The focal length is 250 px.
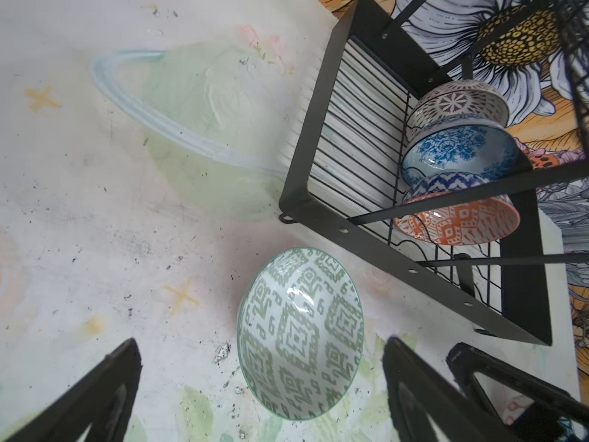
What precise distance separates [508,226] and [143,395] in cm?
39.2

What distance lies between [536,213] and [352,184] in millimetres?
327

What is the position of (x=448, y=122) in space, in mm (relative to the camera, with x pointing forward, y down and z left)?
(312, -108, -177)

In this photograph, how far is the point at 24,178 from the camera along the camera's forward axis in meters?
0.158

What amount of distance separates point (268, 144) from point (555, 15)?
0.411 m

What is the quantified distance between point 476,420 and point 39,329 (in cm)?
23.6

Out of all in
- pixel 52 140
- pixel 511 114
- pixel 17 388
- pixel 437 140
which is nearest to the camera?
pixel 17 388

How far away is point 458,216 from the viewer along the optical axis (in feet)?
1.181

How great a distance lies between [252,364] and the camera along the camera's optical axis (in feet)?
0.661

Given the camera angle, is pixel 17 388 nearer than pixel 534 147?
Yes

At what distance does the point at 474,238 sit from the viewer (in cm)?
34.7

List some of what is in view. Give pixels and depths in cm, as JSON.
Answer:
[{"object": "grey-green bowl", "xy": [300, 332], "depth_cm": 24.7}]

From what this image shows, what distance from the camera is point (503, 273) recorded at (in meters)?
0.444

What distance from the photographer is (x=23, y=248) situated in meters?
0.152

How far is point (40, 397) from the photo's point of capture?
147 mm

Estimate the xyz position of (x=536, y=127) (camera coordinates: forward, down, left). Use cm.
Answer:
(50.7, -15.9, -43.3)

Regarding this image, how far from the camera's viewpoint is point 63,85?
7.06 inches

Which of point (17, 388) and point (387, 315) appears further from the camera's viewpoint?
point (387, 315)
